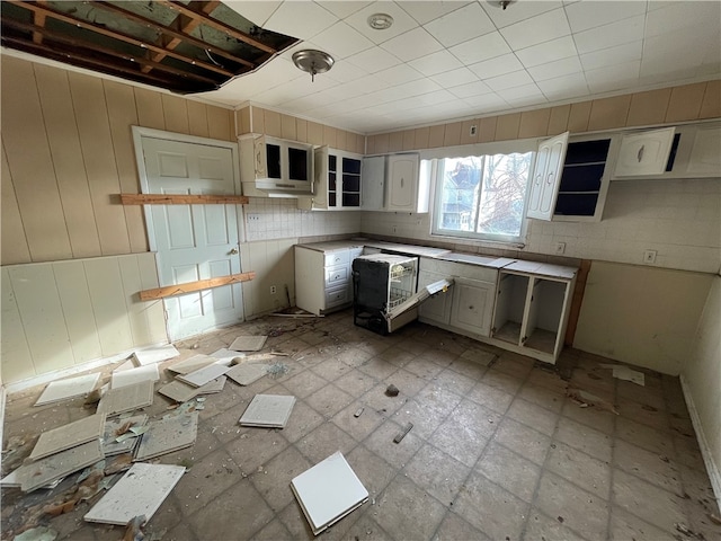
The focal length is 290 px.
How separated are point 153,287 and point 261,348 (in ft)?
4.10

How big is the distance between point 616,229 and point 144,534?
4.15 metres

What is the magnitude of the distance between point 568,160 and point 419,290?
201 centimetres

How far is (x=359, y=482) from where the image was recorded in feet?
5.39

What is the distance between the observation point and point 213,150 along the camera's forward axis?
3.21 metres

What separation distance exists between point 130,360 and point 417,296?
2.92 m

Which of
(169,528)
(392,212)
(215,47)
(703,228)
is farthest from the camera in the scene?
(392,212)

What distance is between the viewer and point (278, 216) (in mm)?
3891

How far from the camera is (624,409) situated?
2.30 metres

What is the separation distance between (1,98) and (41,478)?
2528 mm

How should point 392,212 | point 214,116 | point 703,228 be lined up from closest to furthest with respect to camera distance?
point 703,228
point 214,116
point 392,212

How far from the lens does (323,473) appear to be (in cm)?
169

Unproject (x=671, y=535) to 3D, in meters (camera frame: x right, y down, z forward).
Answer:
(1.52, 1.29, 1.43)

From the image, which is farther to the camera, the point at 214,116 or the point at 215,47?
the point at 214,116

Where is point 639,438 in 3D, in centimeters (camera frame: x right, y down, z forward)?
(192, 116, 202)

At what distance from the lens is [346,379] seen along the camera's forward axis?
260cm

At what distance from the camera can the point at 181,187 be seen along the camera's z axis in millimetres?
3041

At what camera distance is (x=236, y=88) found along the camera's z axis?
109 inches

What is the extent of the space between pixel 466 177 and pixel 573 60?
178 centimetres

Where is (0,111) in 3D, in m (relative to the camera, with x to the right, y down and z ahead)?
(-2.56, -1.13, 2.08)

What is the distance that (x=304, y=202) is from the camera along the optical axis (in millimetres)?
3932

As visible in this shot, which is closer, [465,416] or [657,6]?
[657,6]

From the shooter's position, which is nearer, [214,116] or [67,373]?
[67,373]
